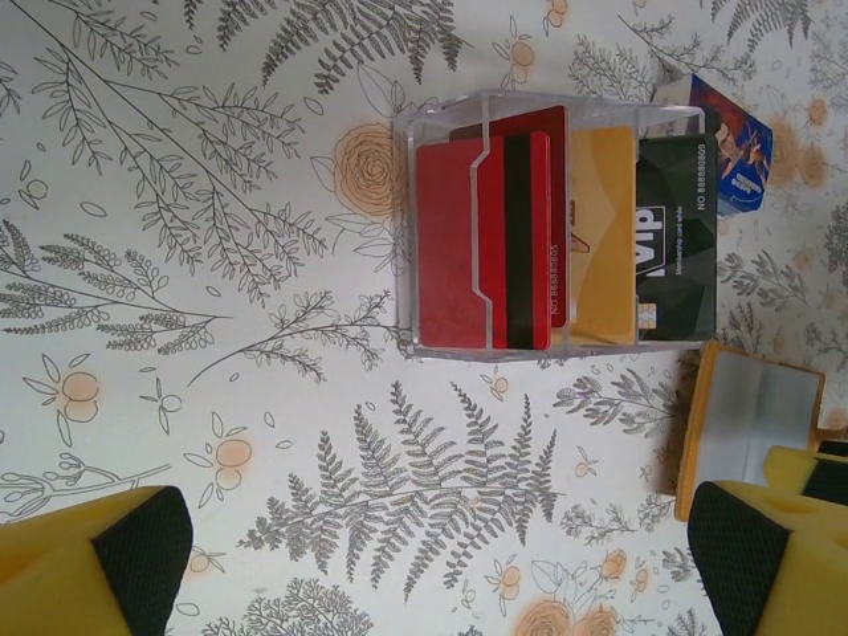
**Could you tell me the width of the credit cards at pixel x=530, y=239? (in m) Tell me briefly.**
I'd say 0.056 m.

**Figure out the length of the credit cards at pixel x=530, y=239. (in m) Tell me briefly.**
Best guess, 0.079 m.

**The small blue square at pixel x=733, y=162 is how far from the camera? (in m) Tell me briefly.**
The camera is 0.282 m from the small blue square at pixel x=733, y=162.

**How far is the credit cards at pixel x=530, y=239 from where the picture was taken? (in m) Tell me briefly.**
It's roughly 0.204 m from the lens.

